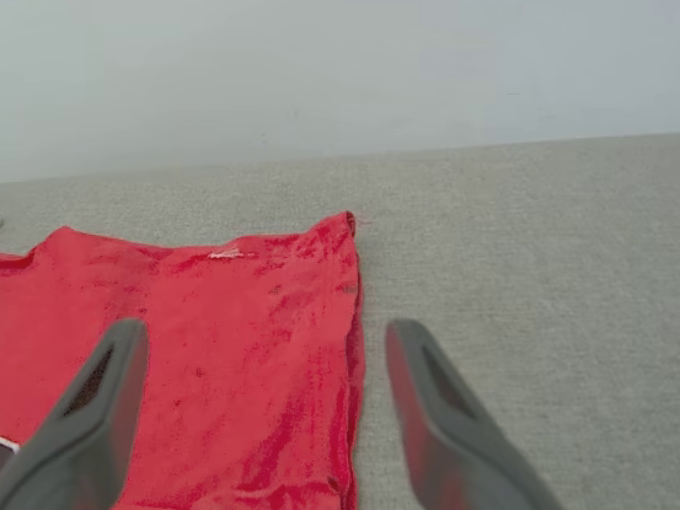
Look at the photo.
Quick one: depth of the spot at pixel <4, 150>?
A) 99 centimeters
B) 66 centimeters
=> B
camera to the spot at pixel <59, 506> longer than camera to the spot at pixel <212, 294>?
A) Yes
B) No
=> B
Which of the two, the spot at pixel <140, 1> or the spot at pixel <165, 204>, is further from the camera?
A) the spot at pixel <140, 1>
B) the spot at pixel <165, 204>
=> A
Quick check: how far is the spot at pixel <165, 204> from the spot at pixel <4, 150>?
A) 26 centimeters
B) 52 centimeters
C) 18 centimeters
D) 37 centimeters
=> D
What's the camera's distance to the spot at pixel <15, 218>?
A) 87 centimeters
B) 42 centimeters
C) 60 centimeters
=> B
